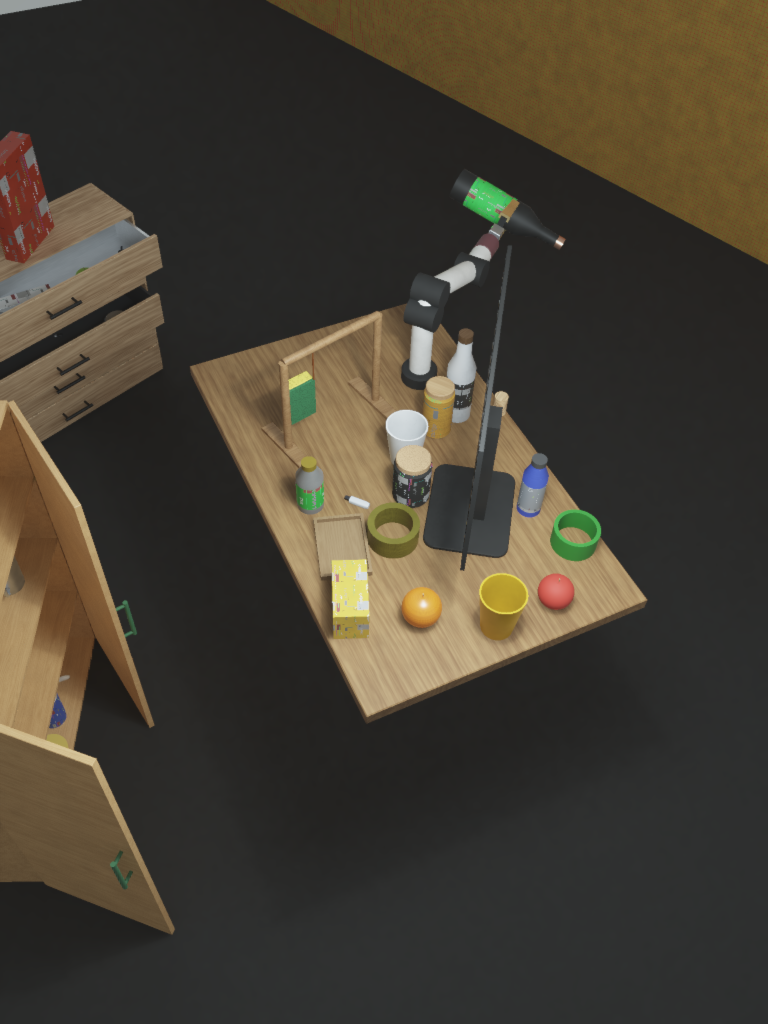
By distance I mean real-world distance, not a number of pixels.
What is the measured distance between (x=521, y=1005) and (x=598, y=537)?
1139 millimetres

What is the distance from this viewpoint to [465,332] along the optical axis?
2.028 m

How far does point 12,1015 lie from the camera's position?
7.369 ft

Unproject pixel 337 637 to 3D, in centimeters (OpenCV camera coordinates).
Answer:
(-8.5, 23.0, 183.7)

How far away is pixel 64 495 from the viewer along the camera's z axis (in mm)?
1980

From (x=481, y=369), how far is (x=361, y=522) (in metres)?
1.721

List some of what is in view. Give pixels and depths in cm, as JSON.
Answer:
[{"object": "box", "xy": [350, 599], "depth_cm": 180.6}, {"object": "sponge", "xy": [302, 397], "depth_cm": 203.8}]

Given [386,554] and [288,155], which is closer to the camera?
[386,554]

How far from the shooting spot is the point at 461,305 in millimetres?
3796

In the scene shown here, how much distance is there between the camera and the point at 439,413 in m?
2.090

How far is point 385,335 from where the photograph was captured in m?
2.357

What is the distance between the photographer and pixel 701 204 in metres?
4.070

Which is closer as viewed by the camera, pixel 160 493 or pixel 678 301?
pixel 160 493

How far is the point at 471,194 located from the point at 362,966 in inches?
72.91

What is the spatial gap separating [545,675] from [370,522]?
1088 mm

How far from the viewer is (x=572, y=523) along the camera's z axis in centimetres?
200.9

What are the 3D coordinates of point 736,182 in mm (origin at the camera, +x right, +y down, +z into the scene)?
(1375, -1285, 3902)

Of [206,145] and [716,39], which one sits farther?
[206,145]
